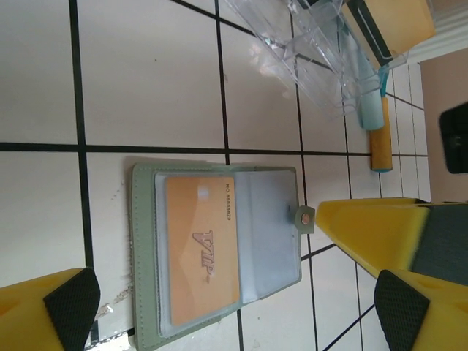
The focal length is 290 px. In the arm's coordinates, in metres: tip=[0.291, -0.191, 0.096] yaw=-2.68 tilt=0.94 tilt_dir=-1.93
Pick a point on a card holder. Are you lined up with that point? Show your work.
Card holder: at (270, 219)
Going straight down, the gripper lands at: (122, 254)
Error right in the picture ≈ 0.115 m
Error up in the picture ≈ 0.016 m
Picture right, in the arm's axes = (cos(yaw), sin(yaw)) = (cos(-2.68), sin(-2.68)) = (-0.895, -0.445)
Picture up, in the arm's axes = (-sin(yaw), cos(yaw)) = (0.445, -0.895)
Move = error right · picture right + error up · picture up = 0.115 · (-0.895, -0.445) + 0.016 · (0.445, -0.895) = (-0.096, -0.065) m
Target = tip + move = (0.291, -0.191) + (-0.096, -0.065) = (0.195, -0.256) m
Distance to move = √((-0.096)² + (-0.065)²) = 0.116 m
Lined up (within 0.02 m)? 0.116 ≥ 0.02, so no
